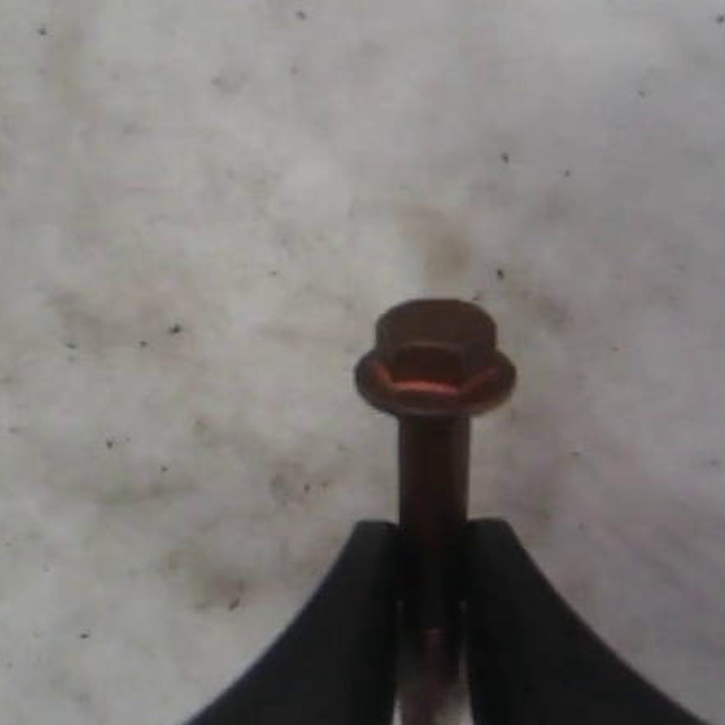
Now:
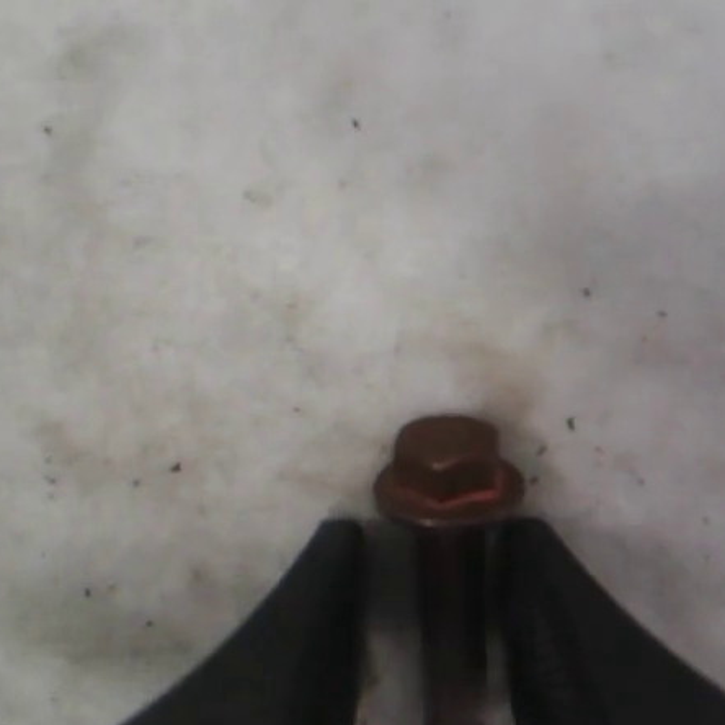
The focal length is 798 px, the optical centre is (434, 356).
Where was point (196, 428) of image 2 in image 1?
[188, 291]
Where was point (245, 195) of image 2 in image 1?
[215, 85]
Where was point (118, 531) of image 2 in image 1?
[128, 384]
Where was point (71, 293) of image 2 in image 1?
[73, 178]
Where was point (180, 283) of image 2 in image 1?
[165, 165]
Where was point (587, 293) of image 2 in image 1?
[505, 157]
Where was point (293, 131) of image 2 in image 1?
[251, 28]
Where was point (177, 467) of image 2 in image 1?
[176, 329]
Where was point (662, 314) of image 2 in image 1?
[568, 172]
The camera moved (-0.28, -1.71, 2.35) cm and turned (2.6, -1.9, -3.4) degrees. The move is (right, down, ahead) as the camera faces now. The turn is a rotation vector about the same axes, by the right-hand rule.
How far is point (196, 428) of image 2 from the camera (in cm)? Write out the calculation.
In image 1: (188, 291)
Lens distortion: small
Without the rotation = (188, 291) rotated by (-2.6, 1.9, 3.4) degrees = (221, 314)
Shift in y = 314 - 428 = -114 px
Pixels from centre = 314 - 356 = -42 px
Depth = (focal length * move down - pixels from centre * move ahead) / shift = (798 * (-1.71) - (-42) * 2.35) / (-114) = (-1364.58 - (-98.7)) / (-114) = -1265.88 / (-114) = 11.1 cm
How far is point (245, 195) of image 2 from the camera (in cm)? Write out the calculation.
In image 1: (215, 85)
Lens distortion: small
Without the rotation = (215, 85) rotated by (-2.6, 1.9, 3.4) degrees = (261, 115)
Shift in y = 115 - 195 = -80 px
Pixels from centre = 115 - 356 = -241 px
Depth = (focal length * move down - pixels from centre * move ahead) / shift = (798 * (-1.71) - (-241) * 2.35) / (-80) = (-1364.58 - (-566.35)) / (-80) = -798.23 / (-80) = 10.0 cm
